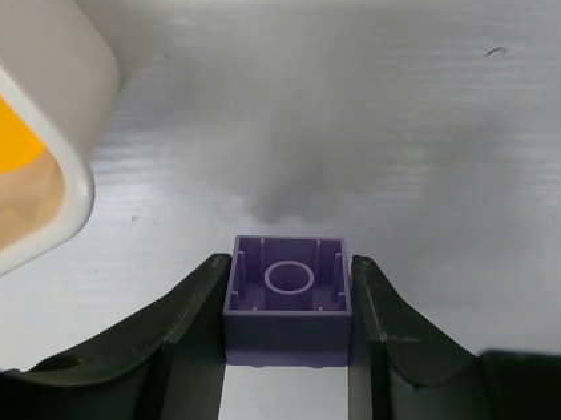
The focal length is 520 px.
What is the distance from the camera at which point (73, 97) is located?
12.0 cm

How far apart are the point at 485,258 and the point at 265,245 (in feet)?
0.272

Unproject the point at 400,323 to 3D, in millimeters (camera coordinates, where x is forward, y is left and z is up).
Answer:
(93, -22, -20)

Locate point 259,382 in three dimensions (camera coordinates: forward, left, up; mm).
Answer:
(214, 8, -71)

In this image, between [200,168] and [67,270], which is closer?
[200,168]

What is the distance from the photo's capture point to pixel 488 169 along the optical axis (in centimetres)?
16.3

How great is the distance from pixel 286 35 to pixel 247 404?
15.3cm

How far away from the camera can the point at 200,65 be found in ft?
0.482

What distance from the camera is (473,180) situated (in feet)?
0.541

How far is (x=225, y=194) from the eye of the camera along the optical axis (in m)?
0.168

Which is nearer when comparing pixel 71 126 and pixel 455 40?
pixel 71 126

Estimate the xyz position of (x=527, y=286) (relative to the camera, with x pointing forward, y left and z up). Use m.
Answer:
(0.188, -0.091, -0.028)

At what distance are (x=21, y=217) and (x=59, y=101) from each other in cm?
2.7

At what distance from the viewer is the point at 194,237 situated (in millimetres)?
177

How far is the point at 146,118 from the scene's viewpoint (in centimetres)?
15.5

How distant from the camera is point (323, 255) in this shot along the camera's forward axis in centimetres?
15.1

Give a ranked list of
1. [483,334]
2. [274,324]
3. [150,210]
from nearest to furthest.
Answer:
[274,324]
[150,210]
[483,334]

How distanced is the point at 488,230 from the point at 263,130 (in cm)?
8.4

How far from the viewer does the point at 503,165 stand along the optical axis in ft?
0.532

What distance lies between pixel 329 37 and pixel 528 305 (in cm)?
12.6

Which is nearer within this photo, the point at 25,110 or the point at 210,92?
the point at 25,110

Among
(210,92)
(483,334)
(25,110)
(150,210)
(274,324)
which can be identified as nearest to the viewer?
(25,110)

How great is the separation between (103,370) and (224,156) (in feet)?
0.325
